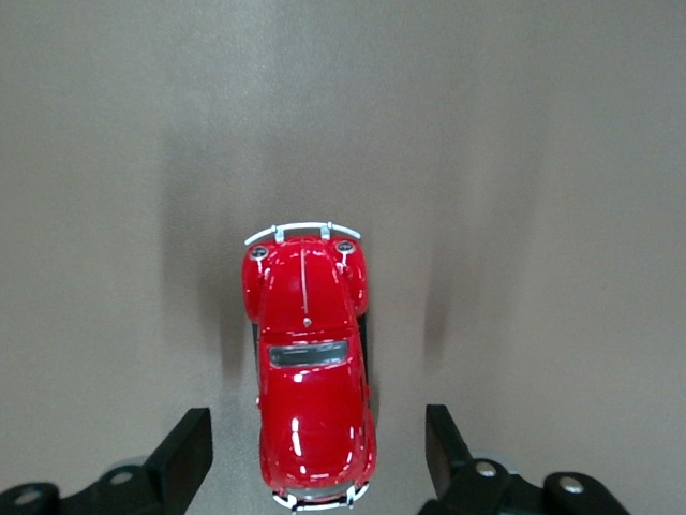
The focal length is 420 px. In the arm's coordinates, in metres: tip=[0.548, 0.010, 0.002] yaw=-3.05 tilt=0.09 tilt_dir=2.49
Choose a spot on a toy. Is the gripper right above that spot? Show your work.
Toy: pixel (309, 366)
Where the gripper would land: (320, 419)
Offset right in the image ≈ -0.002 m
Offset up in the image ≈ 0.029 m
Image right, in the arm's axes = (cos(yaw), sin(yaw)) = (cos(-3.05), sin(-3.05)) = (-0.996, -0.091)
Image up, in the arm's axes = (-sin(yaw), cos(yaw)) = (0.091, -0.996)
Move = offset right × image right + offset up × image up = -0.002 × (-0.996, -0.091) + 0.029 × (0.091, -0.996) = (0.005, -0.029) m
Target = tip + move = (0.548, 0.010) + (0.005, -0.029) = (0.553, -0.019) m
Length of the move = √(0.005² + (-0.029)²) = 0.029 m
Lined up (within 0.02 m)? 0.029 ≥ 0.02, so no
